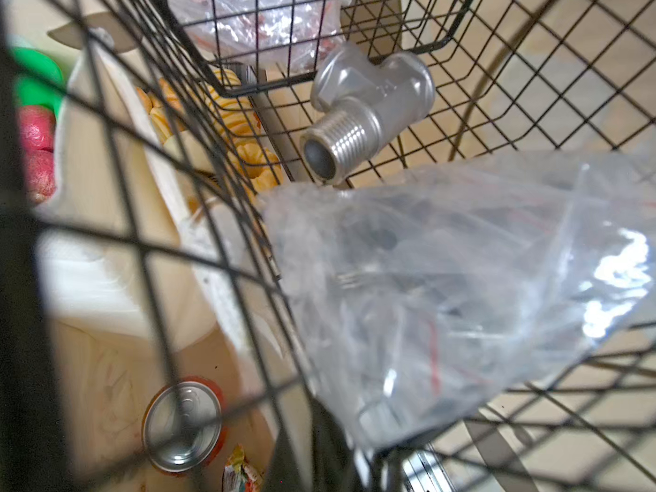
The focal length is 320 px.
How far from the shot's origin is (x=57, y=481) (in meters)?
0.054

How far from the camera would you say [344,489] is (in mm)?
62

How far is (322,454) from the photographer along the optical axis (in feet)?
0.233

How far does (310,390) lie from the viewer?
3.73 inches

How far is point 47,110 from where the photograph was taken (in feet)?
1.231

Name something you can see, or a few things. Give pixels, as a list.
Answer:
- soda can (184,427)

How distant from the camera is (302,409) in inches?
3.33

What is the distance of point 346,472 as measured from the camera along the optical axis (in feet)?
0.223
